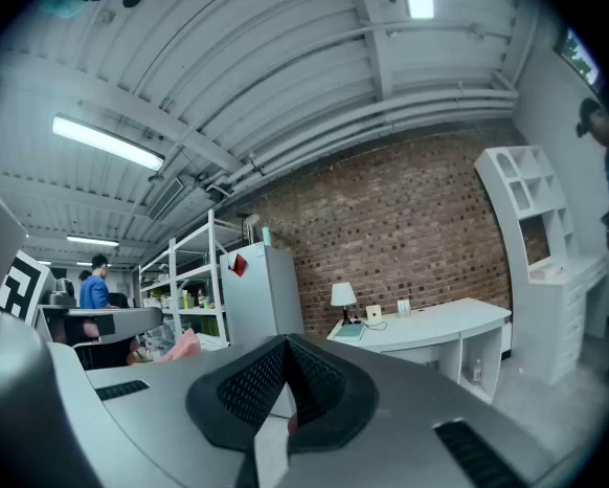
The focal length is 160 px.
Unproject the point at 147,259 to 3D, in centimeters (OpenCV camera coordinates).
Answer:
(-446.7, 36.0, 324.3)

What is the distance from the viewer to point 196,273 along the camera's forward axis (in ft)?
4.334

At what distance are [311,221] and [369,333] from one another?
3.715ft

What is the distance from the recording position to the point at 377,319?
1.103 meters

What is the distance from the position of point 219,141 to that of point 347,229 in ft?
5.516

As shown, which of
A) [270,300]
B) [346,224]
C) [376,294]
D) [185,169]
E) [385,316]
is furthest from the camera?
[185,169]

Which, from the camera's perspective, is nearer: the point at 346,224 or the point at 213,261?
the point at 213,261

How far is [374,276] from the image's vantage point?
130.4cm

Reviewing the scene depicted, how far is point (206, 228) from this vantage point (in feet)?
4.349

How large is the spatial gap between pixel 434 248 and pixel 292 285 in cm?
128.6

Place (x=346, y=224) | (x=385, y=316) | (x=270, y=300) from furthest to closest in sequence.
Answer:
(x=346, y=224), (x=385, y=316), (x=270, y=300)

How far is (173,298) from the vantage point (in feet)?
4.831

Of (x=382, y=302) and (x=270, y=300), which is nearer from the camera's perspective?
(x=270, y=300)

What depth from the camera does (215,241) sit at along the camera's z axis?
128.0 cm

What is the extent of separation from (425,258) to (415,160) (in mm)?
915

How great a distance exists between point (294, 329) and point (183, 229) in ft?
8.798

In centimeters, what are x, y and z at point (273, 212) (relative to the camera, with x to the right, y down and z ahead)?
(-35.9, -37.7, 180.8)

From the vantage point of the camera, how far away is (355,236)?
4.651ft

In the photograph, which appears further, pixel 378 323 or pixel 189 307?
pixel 189 307

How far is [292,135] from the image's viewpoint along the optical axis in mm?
1644

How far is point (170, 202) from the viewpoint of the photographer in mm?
1740

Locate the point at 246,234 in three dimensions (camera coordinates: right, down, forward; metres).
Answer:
(-0.698, -0.125, 1.817)

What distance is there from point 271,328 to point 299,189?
4.636ft
